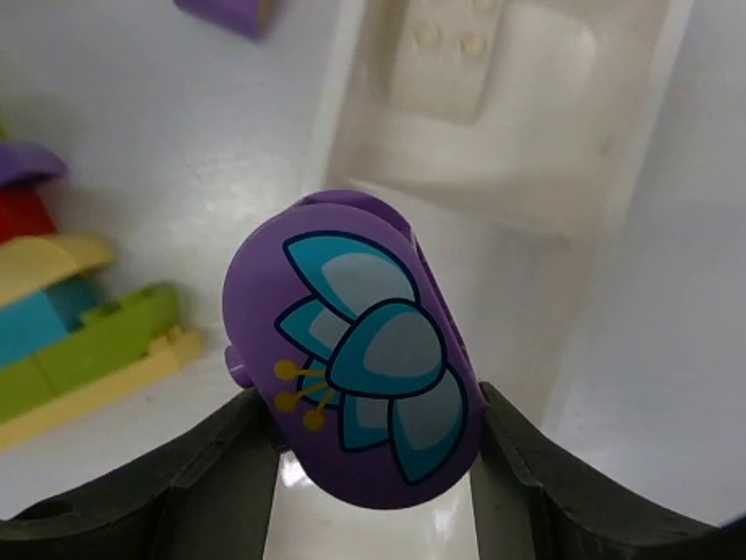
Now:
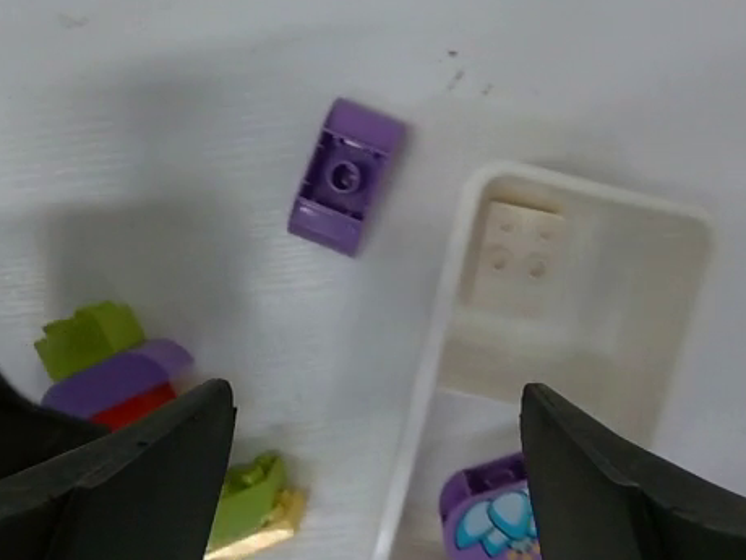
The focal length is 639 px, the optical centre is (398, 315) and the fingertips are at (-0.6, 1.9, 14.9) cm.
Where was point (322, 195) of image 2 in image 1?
out of view
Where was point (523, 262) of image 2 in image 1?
[454, 42]
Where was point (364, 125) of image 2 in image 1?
out of view
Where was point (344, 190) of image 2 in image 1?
out of view
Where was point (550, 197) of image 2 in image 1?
out of view
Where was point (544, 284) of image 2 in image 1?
[479, 71]
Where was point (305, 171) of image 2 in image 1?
out of view
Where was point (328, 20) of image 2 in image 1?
out of view
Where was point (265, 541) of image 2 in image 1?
[144, 374]
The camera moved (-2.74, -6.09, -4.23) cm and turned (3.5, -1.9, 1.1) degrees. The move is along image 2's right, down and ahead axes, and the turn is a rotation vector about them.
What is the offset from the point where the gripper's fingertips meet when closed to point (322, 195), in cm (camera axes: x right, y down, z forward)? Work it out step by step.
Match in image 1: out of view, so can't triangulate
Depth by eye ≈ 26.9 cm
Right of the camera = (x - centre x) * depth / focal length = (322 - 398) * 26.9 / 639 = -3.2 cm
Down from the camera = (y - centre y) * depth / focal length = (195 - 315) * 26.9 / 639 = -5.1 cm
Offset = (right, down, depth) - fingertips = (-3.2, -5.1, 26.9) - (-0.6, 1.9, 14.9) = (-2.6, -7.0, 12.0) cm
Would closing now pinch that exact spot? no
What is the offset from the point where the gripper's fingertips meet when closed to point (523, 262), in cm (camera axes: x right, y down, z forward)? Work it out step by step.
Match in image 1: (454, 42)
Lens distortion: small
Without the rotation = (454, 42) rotated by (-3.5, 1.9, -1.1) degrees = (469, 85)
Parallax in y = 85 - 262 = -177 px
Pixels from centre = 85 - 315 = -230 px
Depth = (focal length * move down - pixels from centre * move ahead) / parallax = (639 * (-6.09) - (-230) * (-4.23)) / (-177) = (-3891.51 - 972.9) / (-177) = -4864.41 / (-177) = 27.5 cm
Right of the camera = (x - centre x) * depth / focal length = (523 - 398) * 27.5 / 639 = 5.4 cm
Down from the camera = (y - centre y) * depth / focal length = (262 - 315) * 27.5 / 639 = -2.3 cm
Offset = (right, down, depth) - fingertips = (5.4, -2.3, 27.5) - (-0.6, 1.9, 14.9) = (6.0, -4.2, 12.6) cm
Would closing now pinch that exact spot? no
